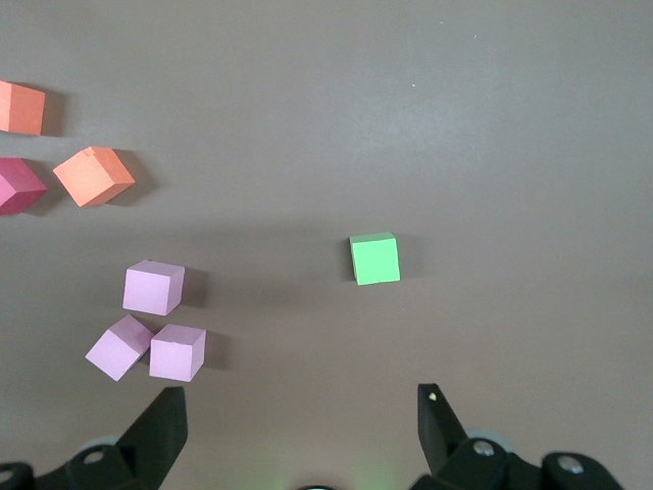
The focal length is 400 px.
The range from the camera to the spot at (283, 316) is 62.0 cm.
The range from the camera to the spot at (171, 236) is 60.2 cm.
The range from the camera to the spot at (240, 348) is 63.3 cm.
The range from the camera to the spot at (610, 263) is 58.8 cm.
The range from the camera to the spot at (70, 115) is 57.2 cm.
The range from the camera to the spot at (96, 195) is 53.4 cm.
Along the camera's viewing axis, the spot at (71, 108) is 57.0 cm out.
The estimated distance from the spot at (171, 236) to the spot at (283, 316) is 21.1 cm.
